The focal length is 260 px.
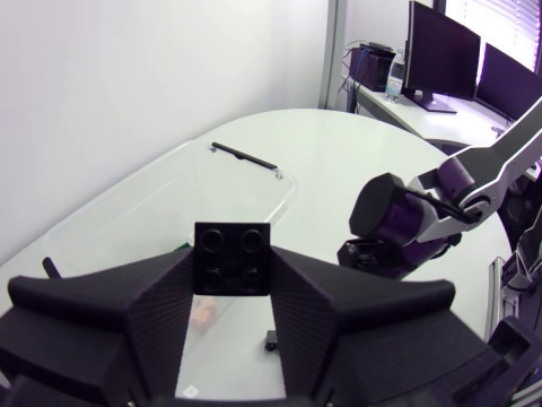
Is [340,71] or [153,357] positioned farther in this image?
[340,71]

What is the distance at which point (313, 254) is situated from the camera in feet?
1.482

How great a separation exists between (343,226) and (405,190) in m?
0.311

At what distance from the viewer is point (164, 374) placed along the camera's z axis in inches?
2.27

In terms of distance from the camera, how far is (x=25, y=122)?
0.962 feet

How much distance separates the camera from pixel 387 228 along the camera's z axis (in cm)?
21.2

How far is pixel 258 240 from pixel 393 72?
4.182 ft

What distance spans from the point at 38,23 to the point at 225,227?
1.682 ft

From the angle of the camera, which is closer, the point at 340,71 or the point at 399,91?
the point at 340,71

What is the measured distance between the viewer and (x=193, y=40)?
0.561 m

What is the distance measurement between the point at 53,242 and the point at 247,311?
0.285m

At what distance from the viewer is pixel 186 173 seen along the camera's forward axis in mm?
377

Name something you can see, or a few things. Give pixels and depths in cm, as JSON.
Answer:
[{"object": "container", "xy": [163, 193], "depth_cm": 34.9}]

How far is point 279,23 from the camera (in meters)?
0.832

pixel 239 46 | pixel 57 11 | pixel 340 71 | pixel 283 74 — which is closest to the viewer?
pixel 57 11

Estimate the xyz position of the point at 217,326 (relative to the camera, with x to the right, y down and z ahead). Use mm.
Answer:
(-72, 181, 340)

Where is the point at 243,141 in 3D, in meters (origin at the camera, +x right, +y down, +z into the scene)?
(-0.078, -0.178, 0.722)

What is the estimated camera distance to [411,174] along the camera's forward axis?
66.6 cm
